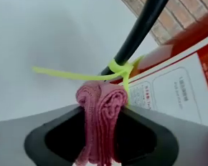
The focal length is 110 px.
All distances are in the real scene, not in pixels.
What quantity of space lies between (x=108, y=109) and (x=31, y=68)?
19.0cm

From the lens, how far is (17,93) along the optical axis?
18.0 centimetres

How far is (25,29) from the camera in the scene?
0.203 m

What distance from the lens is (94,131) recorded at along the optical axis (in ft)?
0.319

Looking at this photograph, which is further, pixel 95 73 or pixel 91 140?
pixel 95 73

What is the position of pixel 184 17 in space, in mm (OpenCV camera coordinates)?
(306, -222, 298)

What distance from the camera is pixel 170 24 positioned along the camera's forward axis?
0.346m

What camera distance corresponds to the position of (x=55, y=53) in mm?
229

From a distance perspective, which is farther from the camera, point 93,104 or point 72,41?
point 72,41

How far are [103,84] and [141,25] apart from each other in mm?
62

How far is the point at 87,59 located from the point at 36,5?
0.220 metres

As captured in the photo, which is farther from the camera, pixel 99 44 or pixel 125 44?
pixel 99 44

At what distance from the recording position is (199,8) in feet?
0.798

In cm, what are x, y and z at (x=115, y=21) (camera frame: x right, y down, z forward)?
(4.5, -22.2, 34.9)

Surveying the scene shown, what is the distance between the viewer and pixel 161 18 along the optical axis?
14.09 inches

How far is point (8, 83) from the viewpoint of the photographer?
17.5cm

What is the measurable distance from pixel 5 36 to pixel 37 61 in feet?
0.326
